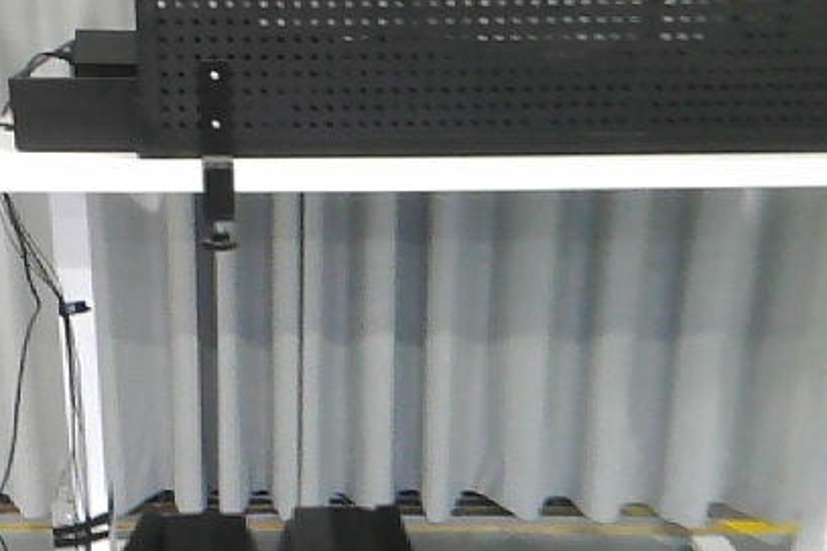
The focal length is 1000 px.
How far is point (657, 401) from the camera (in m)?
1.839
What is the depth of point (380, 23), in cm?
93.7
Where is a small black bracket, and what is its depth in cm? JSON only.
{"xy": [212, 72], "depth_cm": 94.7}
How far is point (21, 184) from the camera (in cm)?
96.3
